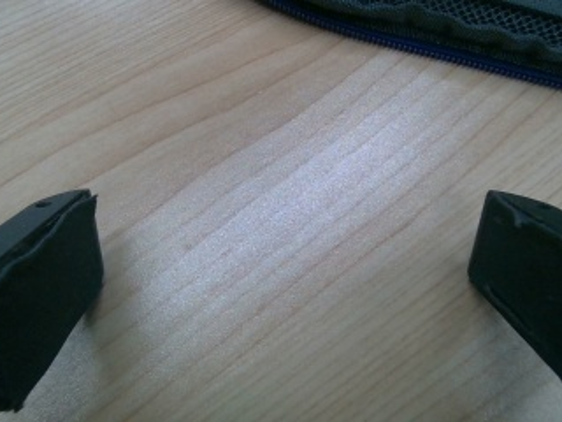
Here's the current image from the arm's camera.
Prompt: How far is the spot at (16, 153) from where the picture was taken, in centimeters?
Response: 10.7 centimeters.

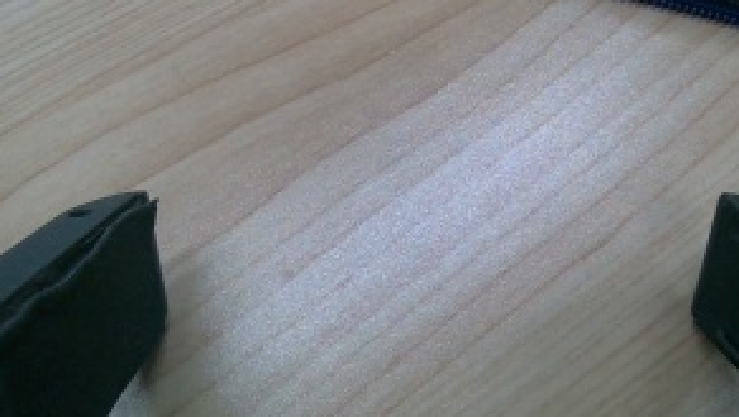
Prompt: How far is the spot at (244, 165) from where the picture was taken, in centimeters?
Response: 11.1 centimeters.

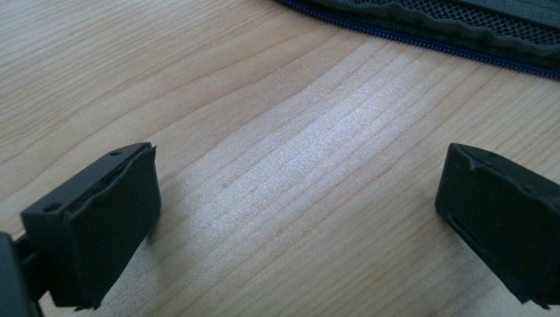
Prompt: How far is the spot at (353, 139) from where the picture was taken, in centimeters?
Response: 10.8 centimeters.

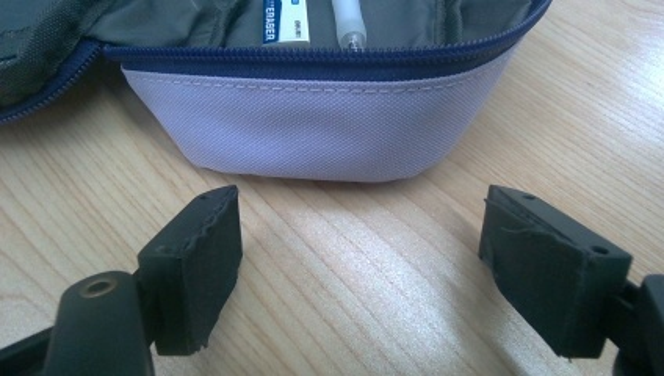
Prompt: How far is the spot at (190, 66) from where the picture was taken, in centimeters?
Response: 9.3 centimeters.

